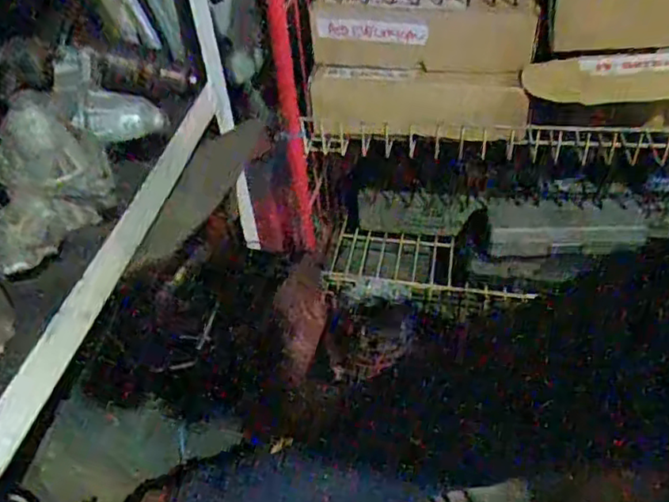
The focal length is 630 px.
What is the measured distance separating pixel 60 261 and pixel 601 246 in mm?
755

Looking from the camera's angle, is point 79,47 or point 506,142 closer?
point 79,47

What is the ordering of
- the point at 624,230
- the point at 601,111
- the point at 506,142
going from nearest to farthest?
the point at 601,111
the point at 506,142
the point at 624,230

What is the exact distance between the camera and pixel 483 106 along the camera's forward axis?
0.78 m

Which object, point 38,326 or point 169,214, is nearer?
point 38,326

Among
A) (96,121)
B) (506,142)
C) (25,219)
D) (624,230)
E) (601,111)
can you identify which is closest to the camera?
(25,219)

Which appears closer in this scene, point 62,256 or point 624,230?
point 62,256

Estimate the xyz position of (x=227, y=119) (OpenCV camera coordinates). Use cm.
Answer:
(-12.3, -15.2, 72.6)

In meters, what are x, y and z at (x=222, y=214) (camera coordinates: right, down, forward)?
(-0.116, -0.038, 0.655)

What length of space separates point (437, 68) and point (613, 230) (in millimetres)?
365

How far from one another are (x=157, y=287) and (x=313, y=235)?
0.38 meters

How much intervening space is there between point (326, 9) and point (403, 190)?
0.960 feet

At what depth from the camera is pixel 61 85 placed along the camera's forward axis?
558mm

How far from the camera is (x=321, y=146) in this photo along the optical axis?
81.0 centimetres

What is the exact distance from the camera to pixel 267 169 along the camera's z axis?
0.83m

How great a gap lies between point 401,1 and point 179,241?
0.40 metres

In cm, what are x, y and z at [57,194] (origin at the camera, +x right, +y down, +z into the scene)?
(-20.4, -4.2, 46.9)

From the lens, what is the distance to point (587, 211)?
90.4 centimetres

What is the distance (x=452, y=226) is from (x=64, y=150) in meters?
0.68

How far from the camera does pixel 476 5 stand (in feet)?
2.40

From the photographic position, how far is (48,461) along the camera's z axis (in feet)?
1.85

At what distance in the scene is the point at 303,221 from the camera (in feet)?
2.96

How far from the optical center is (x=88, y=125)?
0.55m
